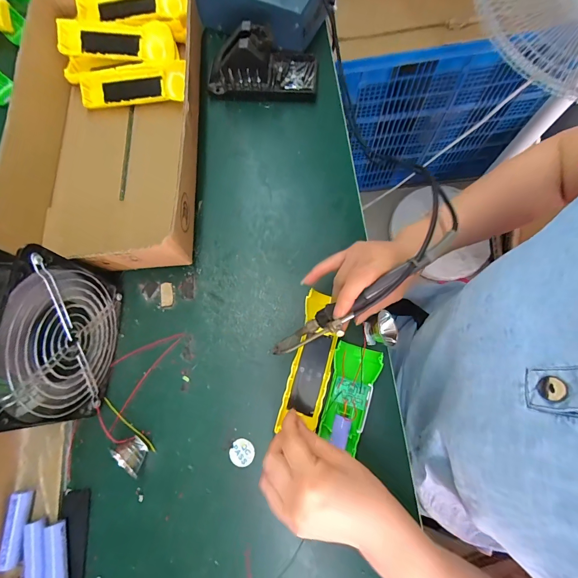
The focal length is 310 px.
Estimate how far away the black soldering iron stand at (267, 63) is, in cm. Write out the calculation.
Endpoints: (211, 64), (317, 64)
Real span ~ 15.2 cm
Span in pixels = 317 - 211 = 106 px
Depth = focal length * real span / span in pixels = 310 * 15.2 / 106 = 44.5 cm
